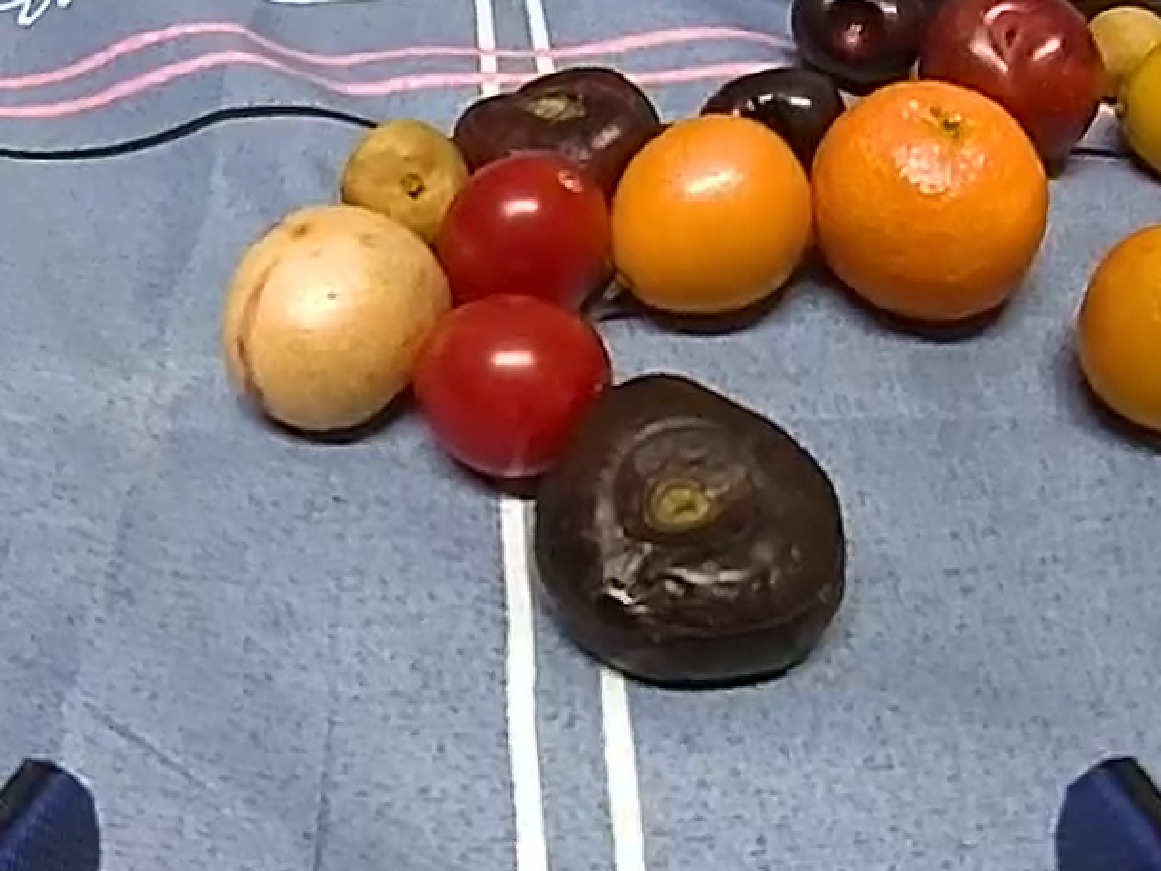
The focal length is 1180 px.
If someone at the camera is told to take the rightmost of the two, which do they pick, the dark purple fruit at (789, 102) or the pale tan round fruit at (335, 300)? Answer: the dark purple fruit
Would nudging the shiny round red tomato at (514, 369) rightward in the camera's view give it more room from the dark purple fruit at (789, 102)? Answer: no
